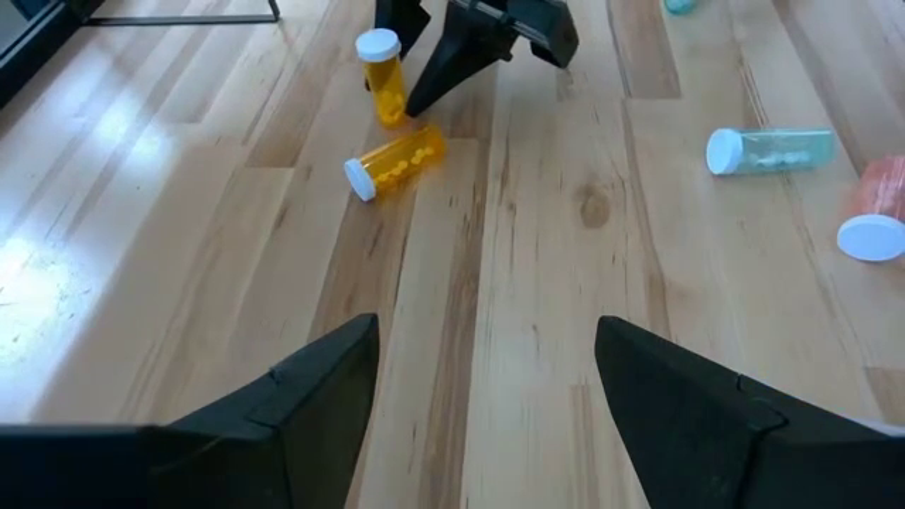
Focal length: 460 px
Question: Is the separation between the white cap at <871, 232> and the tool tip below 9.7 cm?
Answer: no

